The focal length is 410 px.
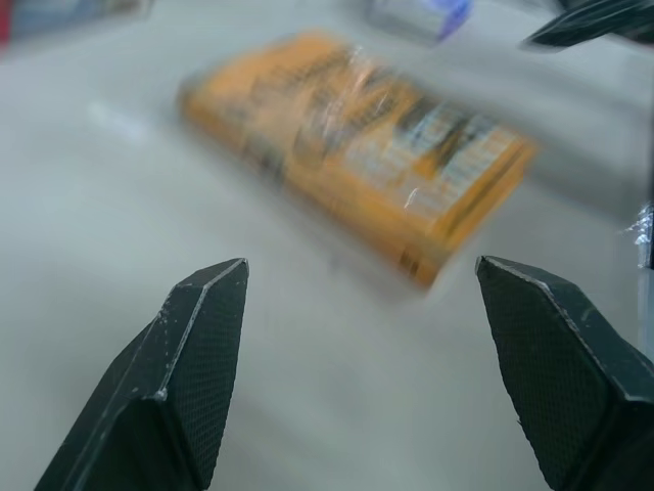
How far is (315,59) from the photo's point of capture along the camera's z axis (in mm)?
332

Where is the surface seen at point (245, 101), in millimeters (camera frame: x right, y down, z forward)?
(-56, -101, 280)

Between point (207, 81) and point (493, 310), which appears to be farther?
point (207, 81)

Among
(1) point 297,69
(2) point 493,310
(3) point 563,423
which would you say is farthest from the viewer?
(1) point 297,69

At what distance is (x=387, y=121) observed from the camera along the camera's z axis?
288 millimetres

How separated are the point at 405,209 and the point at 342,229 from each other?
40 millimetres

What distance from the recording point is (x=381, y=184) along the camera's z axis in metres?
0.245

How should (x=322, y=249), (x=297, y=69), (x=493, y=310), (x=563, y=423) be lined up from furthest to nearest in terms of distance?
(x=297, y=69) > (x=322, y=249) > (x=493, y=310) > (x=563, y=423)

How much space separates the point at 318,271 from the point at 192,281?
155 mm

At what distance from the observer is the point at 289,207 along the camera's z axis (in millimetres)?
259

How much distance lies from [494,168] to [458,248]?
8.2 centimetres

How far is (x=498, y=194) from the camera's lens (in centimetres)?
25.6

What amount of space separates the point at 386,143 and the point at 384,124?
2.2 centimetres

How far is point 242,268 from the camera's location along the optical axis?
10.0 centimetres

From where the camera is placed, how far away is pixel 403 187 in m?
0.247

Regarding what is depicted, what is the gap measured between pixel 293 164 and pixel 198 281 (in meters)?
0.183

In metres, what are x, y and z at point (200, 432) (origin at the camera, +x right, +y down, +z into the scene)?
(-0.021, 0.031, 0.067)

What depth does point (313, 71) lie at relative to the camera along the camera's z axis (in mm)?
319

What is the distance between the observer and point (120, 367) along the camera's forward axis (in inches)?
2.42

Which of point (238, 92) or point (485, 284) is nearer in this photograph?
point (485, 284)

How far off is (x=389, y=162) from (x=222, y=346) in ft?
0.672

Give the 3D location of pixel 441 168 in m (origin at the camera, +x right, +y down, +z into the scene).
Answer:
(0.074, -0.051, 0.263)

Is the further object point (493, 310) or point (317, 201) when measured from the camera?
point (317, 201)
